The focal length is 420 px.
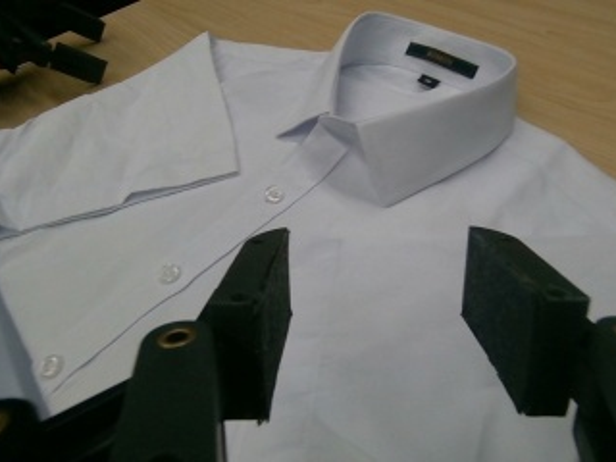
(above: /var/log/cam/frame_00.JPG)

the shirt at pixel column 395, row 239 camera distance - 22.1 cm
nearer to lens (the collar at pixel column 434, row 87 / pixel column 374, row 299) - Pixel column 374, row 299
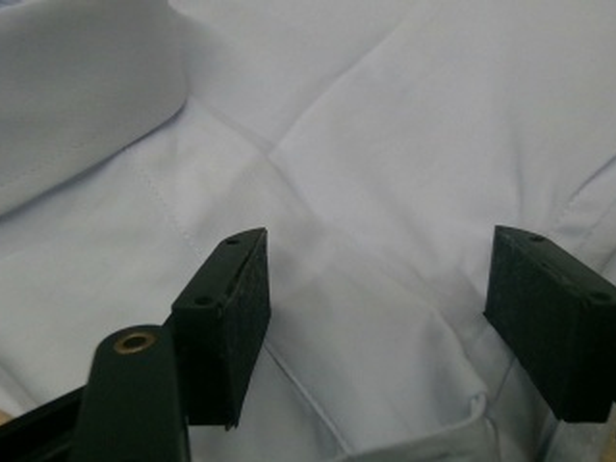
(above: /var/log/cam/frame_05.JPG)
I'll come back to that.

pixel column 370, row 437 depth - 8.0 cm
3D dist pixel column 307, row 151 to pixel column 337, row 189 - 2.0 cm
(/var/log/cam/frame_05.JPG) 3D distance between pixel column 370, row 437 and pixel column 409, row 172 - 8.1 cm
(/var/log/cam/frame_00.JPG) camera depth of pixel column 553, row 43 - 31.9 cm
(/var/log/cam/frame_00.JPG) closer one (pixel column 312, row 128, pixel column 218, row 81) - Pixel column 312, row 128
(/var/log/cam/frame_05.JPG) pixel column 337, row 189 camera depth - 13.1 cm
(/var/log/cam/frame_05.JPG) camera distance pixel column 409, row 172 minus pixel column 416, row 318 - 4.1 cm
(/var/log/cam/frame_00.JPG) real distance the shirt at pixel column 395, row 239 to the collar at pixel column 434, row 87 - 14.2 cm
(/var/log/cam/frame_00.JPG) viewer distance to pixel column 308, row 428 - 17.2 cm
